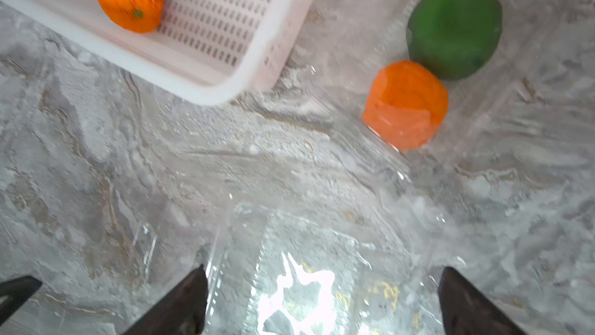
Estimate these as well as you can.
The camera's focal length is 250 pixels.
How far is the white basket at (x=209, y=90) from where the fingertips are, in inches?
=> 5.5 in
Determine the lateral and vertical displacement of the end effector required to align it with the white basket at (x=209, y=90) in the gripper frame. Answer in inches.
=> left by 3.1 in, up by 1.5 in
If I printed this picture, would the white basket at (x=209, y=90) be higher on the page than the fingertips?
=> yes
